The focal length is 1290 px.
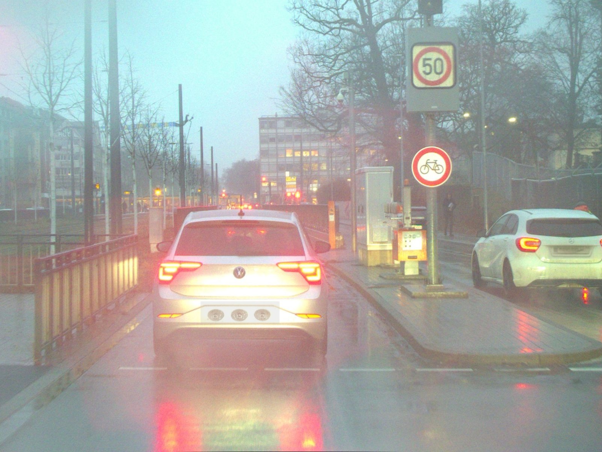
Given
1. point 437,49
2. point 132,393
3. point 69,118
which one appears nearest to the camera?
point 132,393

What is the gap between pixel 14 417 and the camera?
360 inches

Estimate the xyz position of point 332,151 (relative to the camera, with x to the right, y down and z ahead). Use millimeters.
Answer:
(462, -1100, 19135)

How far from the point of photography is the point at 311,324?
11623 mm

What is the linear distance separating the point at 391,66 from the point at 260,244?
26.1ft

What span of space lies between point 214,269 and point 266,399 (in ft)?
4.08

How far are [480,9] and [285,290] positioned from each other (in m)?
8.39

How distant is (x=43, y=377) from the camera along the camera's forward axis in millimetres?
11079

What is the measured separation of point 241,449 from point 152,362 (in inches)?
43.9

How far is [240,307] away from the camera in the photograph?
11581 millimetres

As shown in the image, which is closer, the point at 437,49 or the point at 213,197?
the point at 213,197

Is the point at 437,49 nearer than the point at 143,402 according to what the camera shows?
No

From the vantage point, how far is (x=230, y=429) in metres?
11.6

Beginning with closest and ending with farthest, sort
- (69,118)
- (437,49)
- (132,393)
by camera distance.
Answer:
(132,393), (437,49), (69,118)

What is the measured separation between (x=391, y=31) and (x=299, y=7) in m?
1.40

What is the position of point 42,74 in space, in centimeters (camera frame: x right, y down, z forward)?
(-487, -283, 2419)

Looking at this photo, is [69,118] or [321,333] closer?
[321,333]

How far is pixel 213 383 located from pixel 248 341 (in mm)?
509

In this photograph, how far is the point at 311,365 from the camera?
11590 millimetres

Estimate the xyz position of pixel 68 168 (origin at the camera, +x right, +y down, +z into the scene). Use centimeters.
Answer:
(-442, -108, 2438)

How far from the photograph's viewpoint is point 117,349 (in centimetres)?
1155

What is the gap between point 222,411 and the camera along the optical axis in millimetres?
11593

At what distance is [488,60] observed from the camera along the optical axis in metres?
18.9
